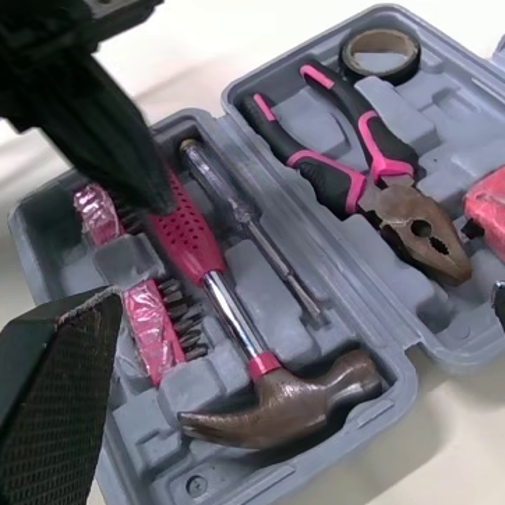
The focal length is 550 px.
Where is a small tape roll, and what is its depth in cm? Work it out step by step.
Position in the image: (385, 55)
Edge pixels: (340, 53), (418, 58)
Size in the image = √((418 - 340)² + (58 - 53)²) = 78 px
Actual size ≈ 4.3 cm
Distance = focal length × actual size / size in the image = 550 × 4.3 / 78 = 30.3 cm
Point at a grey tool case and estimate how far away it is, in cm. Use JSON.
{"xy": [472, 112], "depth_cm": 26.9}
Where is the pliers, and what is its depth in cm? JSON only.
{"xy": [409, 219], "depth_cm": 23.3}
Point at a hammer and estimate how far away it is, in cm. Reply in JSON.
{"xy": [295, 405], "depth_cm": 19.8}
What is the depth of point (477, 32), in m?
0.306
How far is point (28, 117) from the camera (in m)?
0.215
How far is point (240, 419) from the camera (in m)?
0.201
